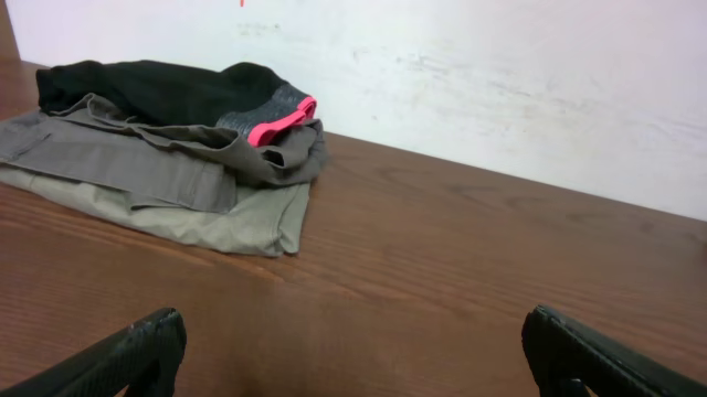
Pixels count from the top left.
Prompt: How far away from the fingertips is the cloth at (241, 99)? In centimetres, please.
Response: About 35.9 cm.

